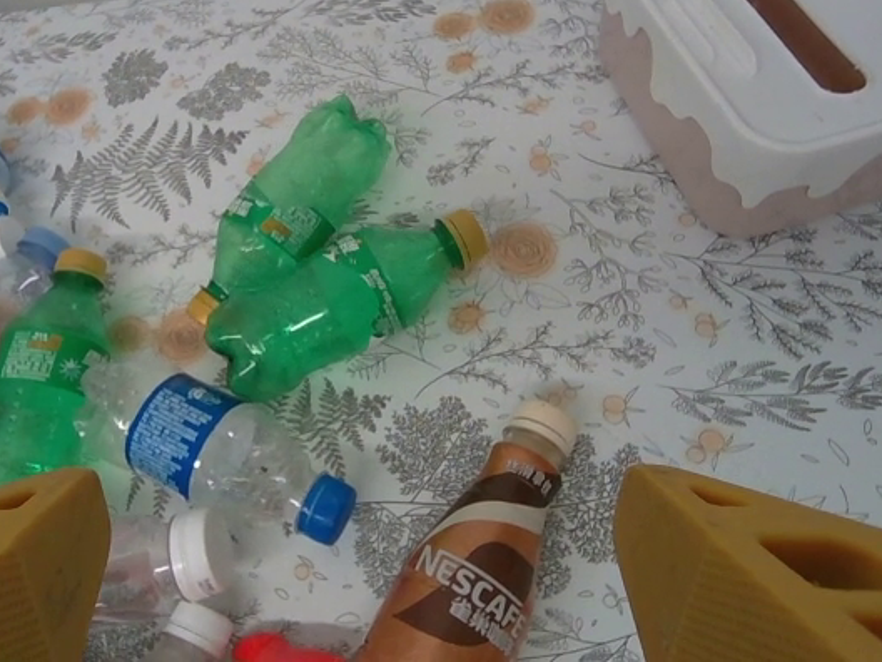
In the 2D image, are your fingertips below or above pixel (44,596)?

Above.

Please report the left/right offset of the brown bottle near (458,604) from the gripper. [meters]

Right: 0.040 m.

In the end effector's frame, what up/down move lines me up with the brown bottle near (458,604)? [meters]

Down: 0.167 m.

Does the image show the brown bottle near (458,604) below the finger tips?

Yes.

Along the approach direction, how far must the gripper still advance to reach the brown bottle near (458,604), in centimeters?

Approximately 10.5 cm.

